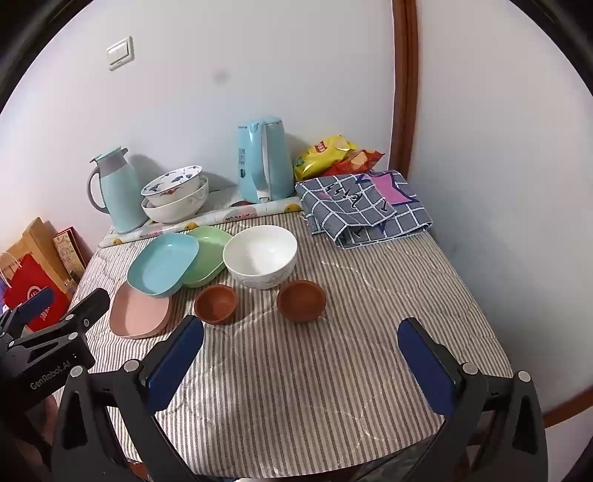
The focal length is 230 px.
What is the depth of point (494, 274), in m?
0.375
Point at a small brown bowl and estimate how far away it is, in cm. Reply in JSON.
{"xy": [301, 300], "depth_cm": 34.0}
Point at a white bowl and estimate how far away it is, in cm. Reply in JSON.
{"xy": [260, 256], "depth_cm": 40.9}
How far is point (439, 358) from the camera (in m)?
0.069
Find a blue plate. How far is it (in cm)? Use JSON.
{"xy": [157, 270], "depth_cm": 37.3}
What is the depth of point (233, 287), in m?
0.383
